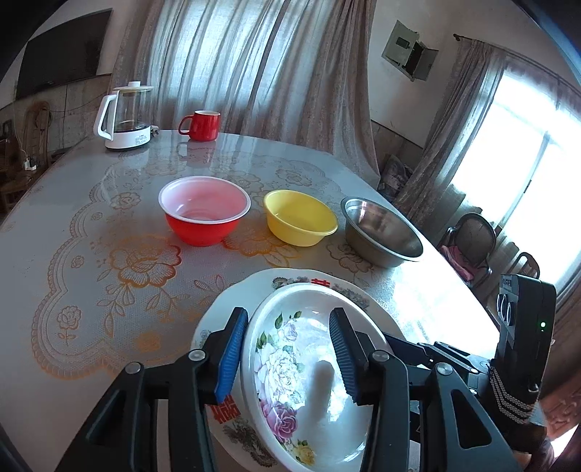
**Is pixel (367, 125) less than 0.8 m away from where the picture was taken?**
No.

**What's the z-distance of pixel (361, 227) from the camera? Reply in plain English.**
Looks like 0.399 m.

**Pixel (388, 354) or pixel (174, 245): which one is farther away from the camera? Reply in plain English.**
Probably pixel (174, 245).

**Can you tell how far pixel (381, 178) is from the camera? Reply in plain English.**
Somewhere near 2.443 m.

**From the camera, how far is pixel (235, 98)? Reply in plain English.**
The camera is 1.396 m from pixel (235, 98).

**How far into the scene is pixel (197, 222), counting from the camera? Reply in plain English.**
0.215 m from the camera.

**How much distance lies between pixel (361, 227) and pixel (388, 354), point to point? Reply in plain English.**
approx 0.348 m

**what's the real distance pixel (381, 178) to pixel (174, 245)
Reply in plain English.**
roughly 2.686 m

